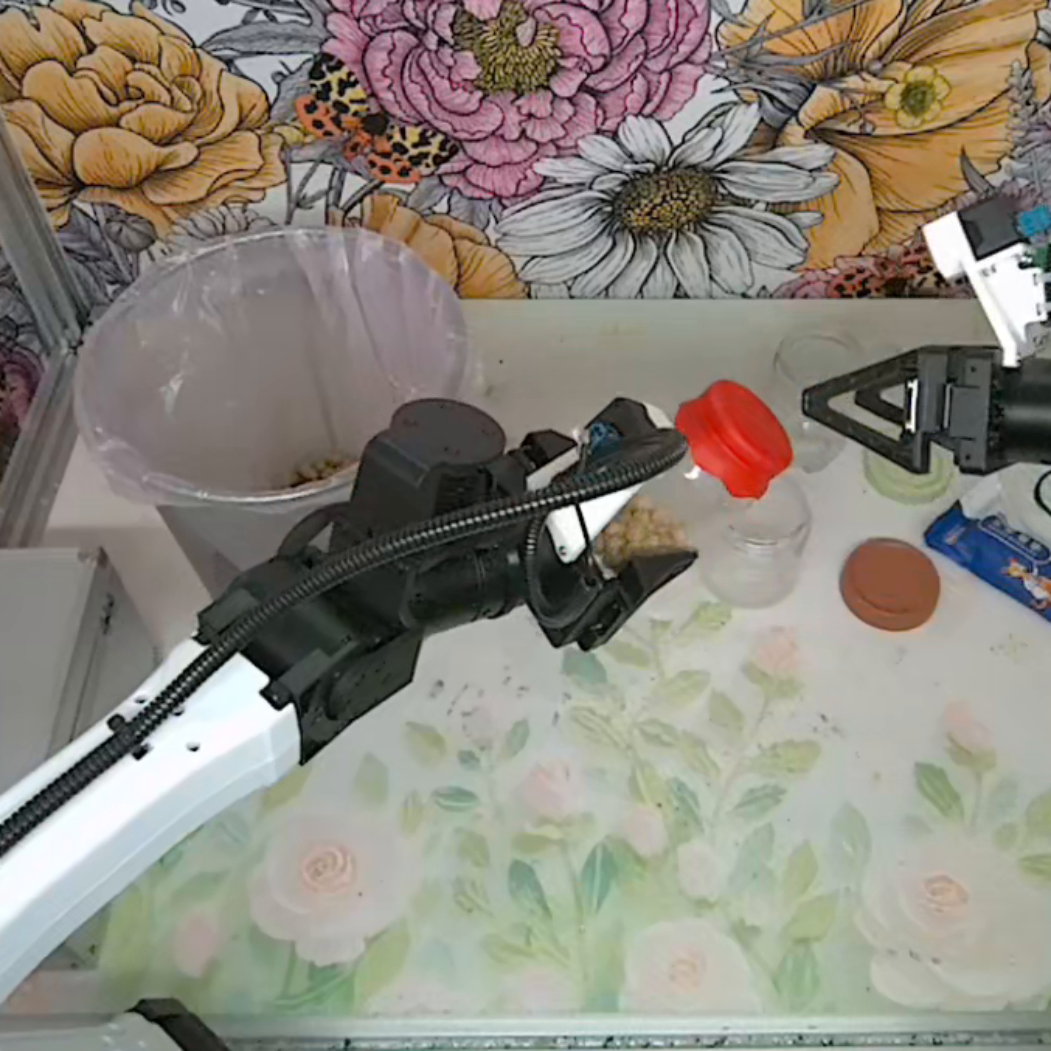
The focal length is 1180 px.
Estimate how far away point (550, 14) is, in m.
1.020
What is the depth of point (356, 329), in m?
0.928
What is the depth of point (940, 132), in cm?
111.0
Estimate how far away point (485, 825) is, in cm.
89.3
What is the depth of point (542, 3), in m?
1.006
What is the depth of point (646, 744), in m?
0.933
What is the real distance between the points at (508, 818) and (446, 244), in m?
0.586
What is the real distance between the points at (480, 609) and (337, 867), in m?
0.363
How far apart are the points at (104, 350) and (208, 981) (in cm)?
44.8
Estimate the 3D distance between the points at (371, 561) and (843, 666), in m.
0.624
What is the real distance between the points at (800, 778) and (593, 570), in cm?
38.0
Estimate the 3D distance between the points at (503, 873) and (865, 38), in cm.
75.6
